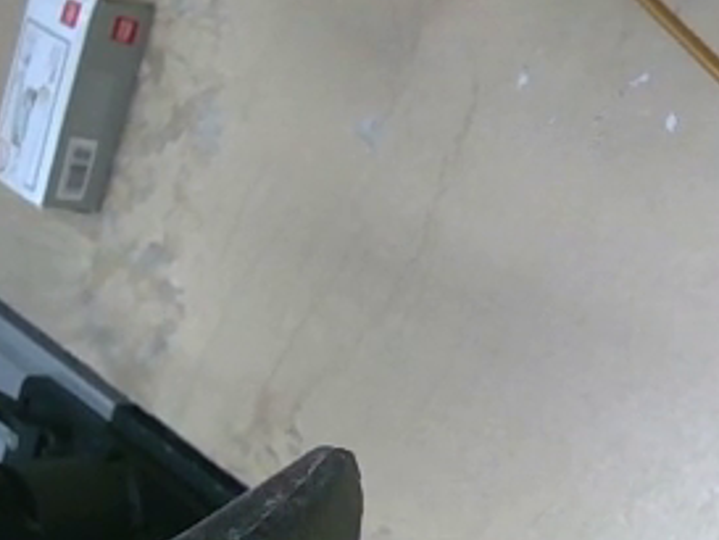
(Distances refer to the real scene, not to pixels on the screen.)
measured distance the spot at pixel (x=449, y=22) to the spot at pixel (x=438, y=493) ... 8 inches
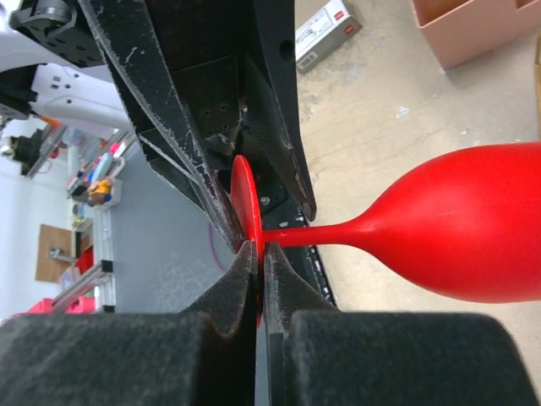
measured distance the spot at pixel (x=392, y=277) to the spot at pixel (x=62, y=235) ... 114 inches
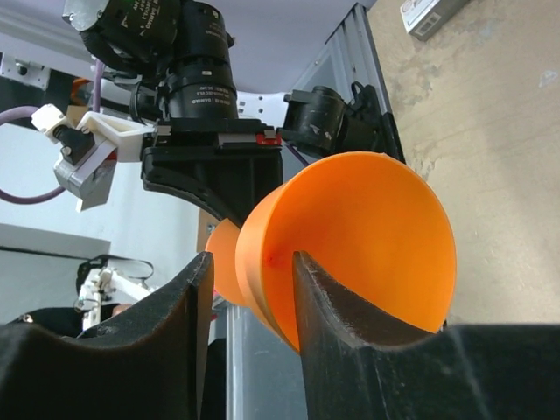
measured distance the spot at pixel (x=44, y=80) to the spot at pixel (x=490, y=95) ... 44 inches
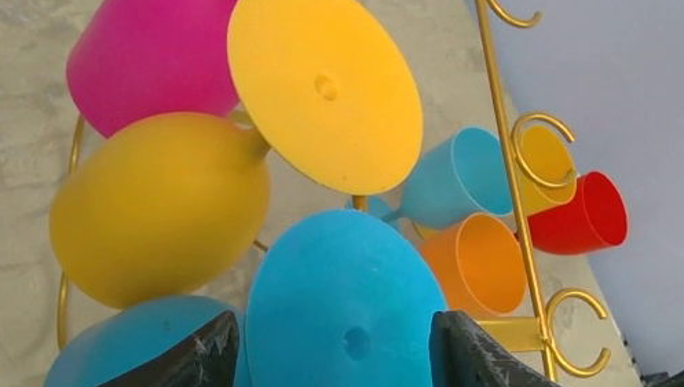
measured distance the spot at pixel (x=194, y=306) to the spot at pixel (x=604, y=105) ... 30 inches
